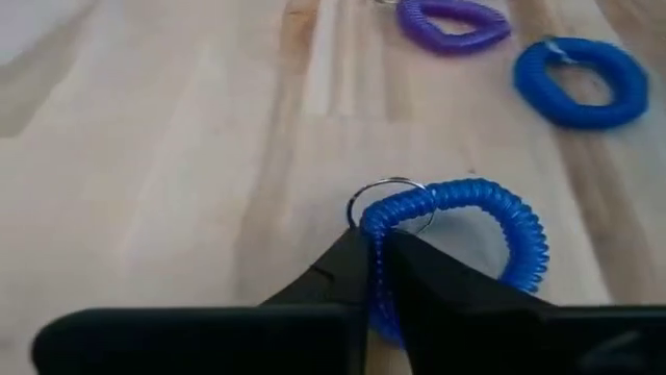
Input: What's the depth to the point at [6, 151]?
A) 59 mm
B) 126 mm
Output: B
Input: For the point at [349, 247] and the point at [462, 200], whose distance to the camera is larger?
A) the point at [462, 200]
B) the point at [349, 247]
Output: A
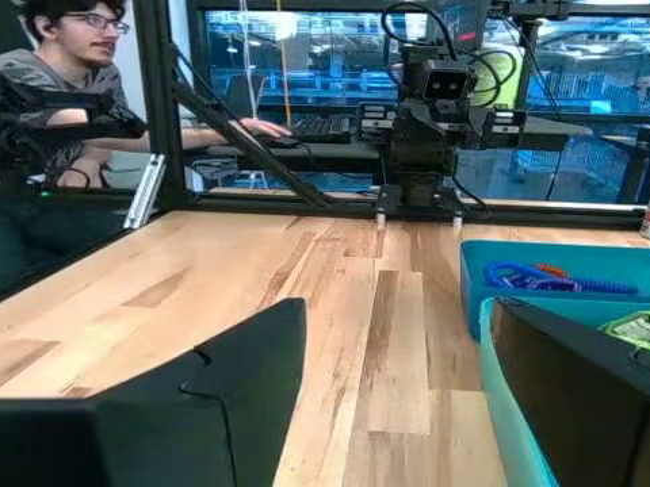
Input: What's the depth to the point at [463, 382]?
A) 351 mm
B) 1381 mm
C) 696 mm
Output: A
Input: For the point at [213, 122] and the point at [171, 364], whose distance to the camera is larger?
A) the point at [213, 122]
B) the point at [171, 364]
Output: A
